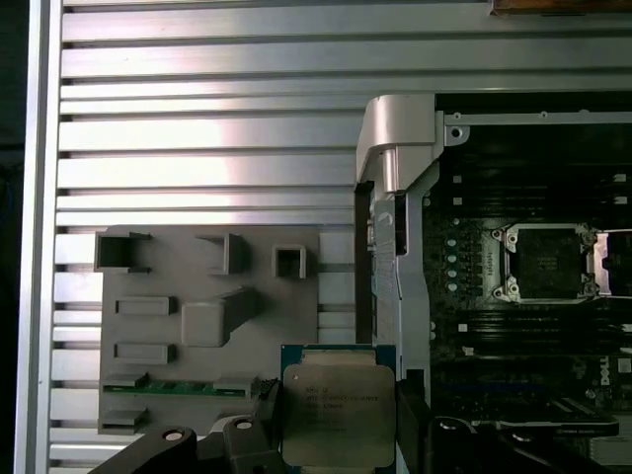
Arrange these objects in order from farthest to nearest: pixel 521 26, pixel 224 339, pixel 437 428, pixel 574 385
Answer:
pixel 521 26
pixel 574 385
pixel 224 339
pixel 437 428

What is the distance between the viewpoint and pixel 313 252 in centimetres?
39.2

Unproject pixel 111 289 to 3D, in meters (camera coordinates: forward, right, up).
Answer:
(0.396, -0.206, -0.050)

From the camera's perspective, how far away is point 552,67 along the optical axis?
0.397 metres

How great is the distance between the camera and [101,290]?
40.2cm

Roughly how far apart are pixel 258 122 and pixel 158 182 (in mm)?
121

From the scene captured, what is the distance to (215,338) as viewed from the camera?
24.9 cm

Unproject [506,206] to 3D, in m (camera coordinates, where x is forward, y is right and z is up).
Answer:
(0.367, 0.181, 0.032)

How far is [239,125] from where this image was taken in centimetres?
40.6

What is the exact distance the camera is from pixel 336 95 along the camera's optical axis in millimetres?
403

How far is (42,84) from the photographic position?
1.373 feet

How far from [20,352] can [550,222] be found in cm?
54.6

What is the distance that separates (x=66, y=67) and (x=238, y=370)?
1.216 feet

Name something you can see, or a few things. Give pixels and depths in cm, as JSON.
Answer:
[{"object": "slatted table", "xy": [198, 149], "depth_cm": 40.7}]

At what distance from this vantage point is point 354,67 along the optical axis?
40.4cm

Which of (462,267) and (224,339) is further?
(462,267)

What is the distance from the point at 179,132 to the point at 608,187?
42.1 centimetres

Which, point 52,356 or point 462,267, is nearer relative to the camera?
point 462,267
